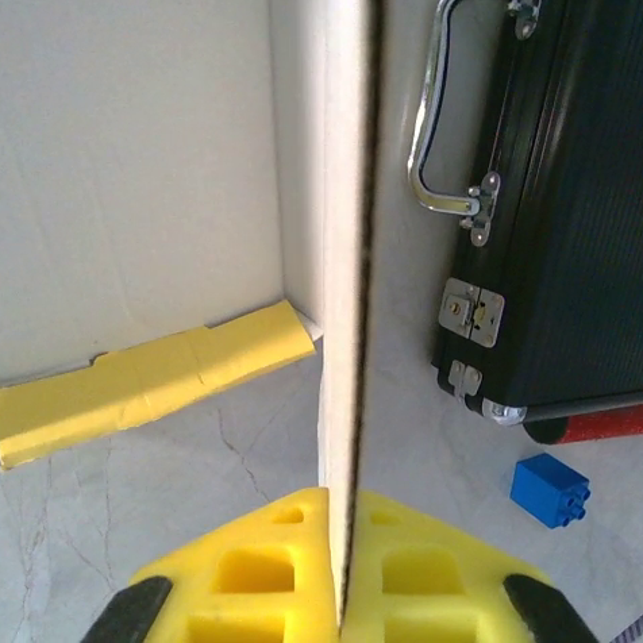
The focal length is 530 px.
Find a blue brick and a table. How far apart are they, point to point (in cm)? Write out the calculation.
Blue brick: at (550, 491), depth ≈ 36.0 cm
Table: at (146, 535), depth ≈ 25.6 cm
Difference in the image plane ≈ 24.0 cm
Depth difference = 36.0 − 25.6 = 10.4 cm
Distance = √(difference in the image plane² + depth difference²) = √(24.0² + 10.4²) = 26.2 cm
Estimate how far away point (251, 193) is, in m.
0.229
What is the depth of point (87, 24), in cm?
18.2
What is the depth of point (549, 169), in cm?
22.9
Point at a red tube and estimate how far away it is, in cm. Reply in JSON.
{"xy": [639, 419], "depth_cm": 36.8}
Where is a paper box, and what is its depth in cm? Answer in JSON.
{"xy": [104, 197], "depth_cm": 20.2}
